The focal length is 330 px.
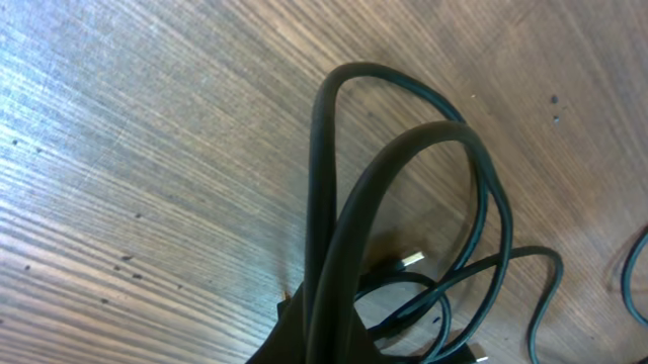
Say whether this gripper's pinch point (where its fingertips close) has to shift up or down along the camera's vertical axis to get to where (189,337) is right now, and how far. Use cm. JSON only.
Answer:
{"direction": "down", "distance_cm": 5.7}

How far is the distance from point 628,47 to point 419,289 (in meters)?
0.182

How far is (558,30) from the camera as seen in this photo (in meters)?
0.160

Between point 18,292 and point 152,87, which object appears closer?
point 152,87

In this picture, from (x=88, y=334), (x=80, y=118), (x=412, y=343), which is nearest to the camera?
(x=80, y=118)

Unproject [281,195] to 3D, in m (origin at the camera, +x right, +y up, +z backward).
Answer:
(-0.021, -0.006, -0.163)

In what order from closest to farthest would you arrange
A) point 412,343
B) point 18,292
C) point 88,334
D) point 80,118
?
point 80,118 → point 18,292 → point 88,334 → point 412,343

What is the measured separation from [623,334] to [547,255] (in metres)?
0.203

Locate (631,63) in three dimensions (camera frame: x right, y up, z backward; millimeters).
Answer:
(170, 66, -180)

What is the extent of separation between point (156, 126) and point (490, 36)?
15.5cm

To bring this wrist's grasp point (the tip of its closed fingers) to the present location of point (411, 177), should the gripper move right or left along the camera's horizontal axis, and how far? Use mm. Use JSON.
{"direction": "right", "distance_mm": 48}

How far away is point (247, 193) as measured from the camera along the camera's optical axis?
15.8 centimetres

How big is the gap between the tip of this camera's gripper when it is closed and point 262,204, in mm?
77

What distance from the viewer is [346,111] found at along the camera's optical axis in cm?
15.2

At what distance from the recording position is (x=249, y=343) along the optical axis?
20.5 centimetres

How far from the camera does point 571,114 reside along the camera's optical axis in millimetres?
186

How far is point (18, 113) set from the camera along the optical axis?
0.120 m

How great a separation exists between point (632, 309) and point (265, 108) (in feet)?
1.282

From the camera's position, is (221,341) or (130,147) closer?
(130,147)

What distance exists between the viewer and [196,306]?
7.16 inches

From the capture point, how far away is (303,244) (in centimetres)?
18.0

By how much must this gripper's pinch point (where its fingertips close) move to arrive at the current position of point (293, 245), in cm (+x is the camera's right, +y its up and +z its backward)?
(-1.6, 0.0, -8.3)

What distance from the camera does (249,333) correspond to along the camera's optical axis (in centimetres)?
20.1

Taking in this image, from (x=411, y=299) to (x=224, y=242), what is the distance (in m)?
0.130

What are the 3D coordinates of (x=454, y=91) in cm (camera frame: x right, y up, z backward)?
(6.4, 4.5, -16.1)

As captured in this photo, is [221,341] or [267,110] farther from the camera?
[221,341]
